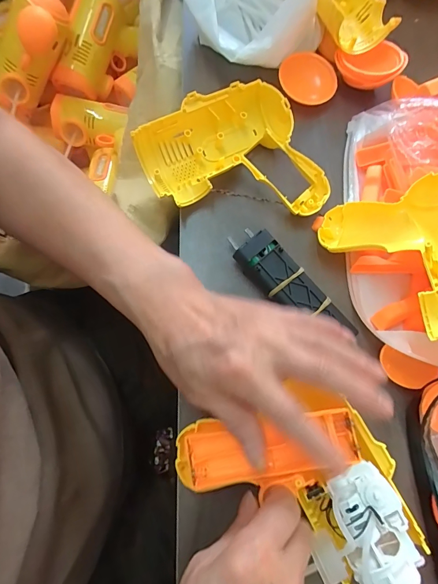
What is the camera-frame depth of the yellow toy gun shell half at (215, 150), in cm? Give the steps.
Opposite edges: (143, 169), (323, 171)
True size across the line of sight ≈ 15.2 cm
Size in pixels = √((323 − 143)² + (171 − 169)²) = 180 px
Focal length ≈ 340 px
Distance = focal length × true size ÷ size in pixels = 340 × 15.2 ÷ 180 = 28.7 cm
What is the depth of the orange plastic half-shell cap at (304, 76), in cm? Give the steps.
Opposite edges: (278, 79), (337, 79)
True size across the line of sight ≈ 5.5 cm
Size in pixels = 337 − 278 = 59 px
Distance = focal length × true size ÷ size in pixels = 340 × 5.5 ÷ 59 = 31.7 cm
